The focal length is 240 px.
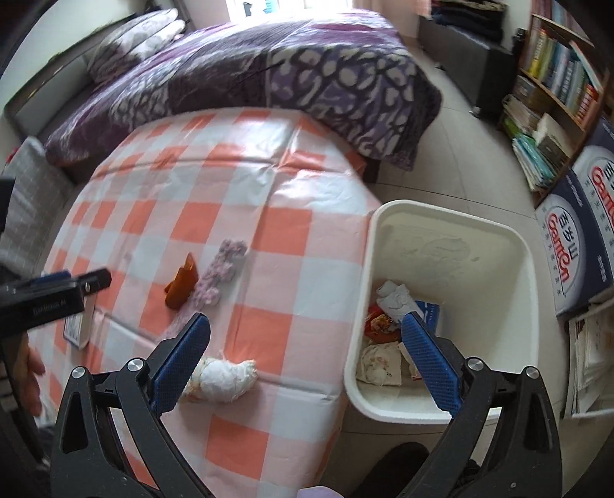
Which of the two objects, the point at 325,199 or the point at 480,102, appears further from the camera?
the point at 480,102

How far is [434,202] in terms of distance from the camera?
551 millimetres

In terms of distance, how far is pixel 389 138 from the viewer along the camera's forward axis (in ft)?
1.245

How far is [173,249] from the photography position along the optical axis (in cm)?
24.3

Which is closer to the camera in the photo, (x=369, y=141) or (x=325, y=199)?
(x=325, y=199)

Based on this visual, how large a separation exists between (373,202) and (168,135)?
39.1 cm

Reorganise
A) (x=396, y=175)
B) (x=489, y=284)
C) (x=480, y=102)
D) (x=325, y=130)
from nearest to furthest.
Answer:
(x=489, y=284) < (x=325, y=130) < (x=396, y=175) < (x=480, y=102)

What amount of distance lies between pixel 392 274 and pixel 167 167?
0.399 meters

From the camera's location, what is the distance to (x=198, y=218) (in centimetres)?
25.9

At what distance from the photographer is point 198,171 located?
0.291 meters

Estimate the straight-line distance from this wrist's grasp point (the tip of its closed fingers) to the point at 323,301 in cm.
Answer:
7.5

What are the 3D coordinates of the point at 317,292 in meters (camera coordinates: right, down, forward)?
(0.009, 0.038, 0.207)

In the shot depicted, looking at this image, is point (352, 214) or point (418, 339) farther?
point (352, 214)

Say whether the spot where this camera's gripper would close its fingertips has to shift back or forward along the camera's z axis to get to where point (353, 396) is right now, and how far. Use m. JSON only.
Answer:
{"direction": "forward", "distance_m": 0.030}

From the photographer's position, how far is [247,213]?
254 mm

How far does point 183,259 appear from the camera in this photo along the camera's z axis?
0.774 ft

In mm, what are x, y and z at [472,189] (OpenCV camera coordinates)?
(496, -182, 565)

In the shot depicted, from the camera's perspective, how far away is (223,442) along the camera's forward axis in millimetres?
148

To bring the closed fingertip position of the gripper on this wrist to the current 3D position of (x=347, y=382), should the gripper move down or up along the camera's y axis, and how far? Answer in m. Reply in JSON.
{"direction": "down", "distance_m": 0.069}

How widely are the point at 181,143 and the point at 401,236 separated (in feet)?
1.225

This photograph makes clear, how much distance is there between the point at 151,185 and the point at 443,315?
0.570m

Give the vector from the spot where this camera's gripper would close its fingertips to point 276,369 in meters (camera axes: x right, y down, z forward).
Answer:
(-0.026, 0.063, 0.050)

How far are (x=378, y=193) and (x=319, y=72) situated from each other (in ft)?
1.100

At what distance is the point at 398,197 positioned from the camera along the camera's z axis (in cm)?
56.6

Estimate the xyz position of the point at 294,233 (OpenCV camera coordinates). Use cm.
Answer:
(-1.3, -1.7, 23.6)

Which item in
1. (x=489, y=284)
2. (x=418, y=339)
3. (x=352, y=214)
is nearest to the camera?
(x=418, y=339)

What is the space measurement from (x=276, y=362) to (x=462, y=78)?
136.1 cm
